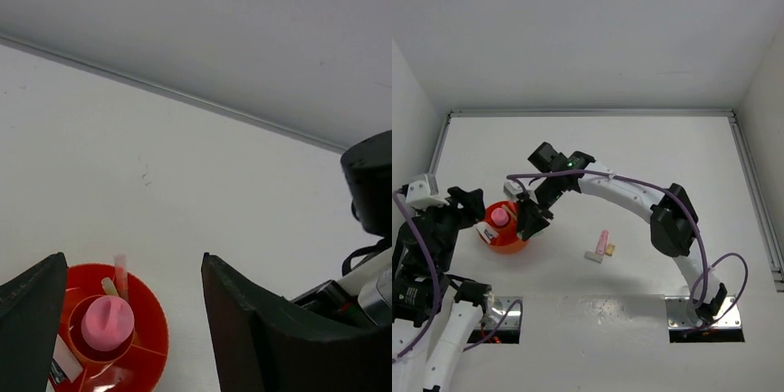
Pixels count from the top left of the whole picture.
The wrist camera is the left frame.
(1) Check whether the yellow-green pen at <110, 286> sits less than 400 millimeters away from the jaw tips. Yes or no?
Solution: Yes.
(2) Would the gripper have to move left or right to meet the bowl at <128, 385>? Tell me briefly.
Solution: From the hand's current position, the bowl at <128, 385> is to the left.
(3) How far is the white eraser at <69, 365> from the end of the gripper fingers? Tell me briefly.
Solution: The gap between the jaw tips and the white eraser at <69, 365> is about 205 millimeters.
(4) How far to go forward till I'm level with the bowl at <128, 385>? Tell me briefly.
Solution: The approach-axis offset between the TCP and the bowl at <128, 385> is 20 millimeters.
